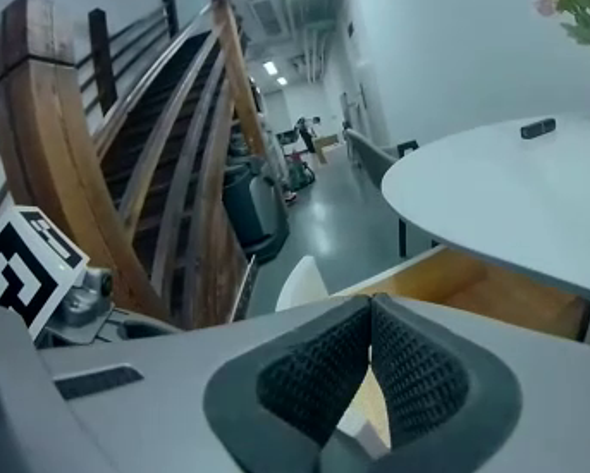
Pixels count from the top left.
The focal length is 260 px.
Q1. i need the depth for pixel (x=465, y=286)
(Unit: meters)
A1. 0.403 meters

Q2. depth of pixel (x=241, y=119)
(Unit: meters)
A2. 2.401 meters

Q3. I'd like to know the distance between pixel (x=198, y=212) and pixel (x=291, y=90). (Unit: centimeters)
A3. 336.9 centimeters

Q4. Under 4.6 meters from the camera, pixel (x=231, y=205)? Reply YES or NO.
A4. YES

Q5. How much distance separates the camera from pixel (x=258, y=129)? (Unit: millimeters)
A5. 2449 millimeters

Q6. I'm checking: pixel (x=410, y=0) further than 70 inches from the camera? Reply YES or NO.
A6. NO

